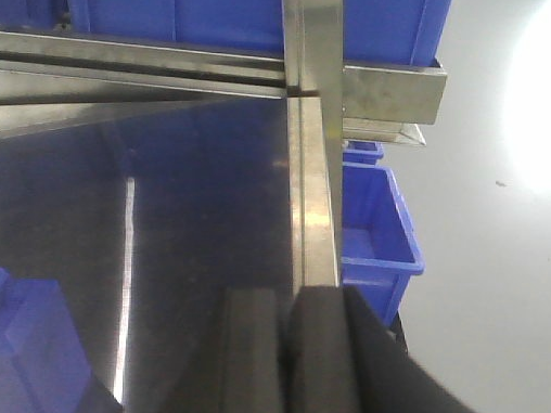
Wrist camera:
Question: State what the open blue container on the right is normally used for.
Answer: It is normally used for holding and storing loose items or parts.

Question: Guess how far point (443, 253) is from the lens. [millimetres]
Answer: 1350

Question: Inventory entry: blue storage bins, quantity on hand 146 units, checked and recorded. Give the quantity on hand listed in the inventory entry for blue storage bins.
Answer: The inventory entry lists 146 units on hand.

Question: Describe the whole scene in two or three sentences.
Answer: A dark, glossy work surface with a metal edge reflects a strip of light, and metal rails and an upright post stand around it. Several blue plastic containers are visible at the top, at the lower left and below the surface on the right. A pale grey floor with a bright glare fills the right side, and blurred dark gripper parts show at the bottom.

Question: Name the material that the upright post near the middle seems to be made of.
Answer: Bare, silvery metal

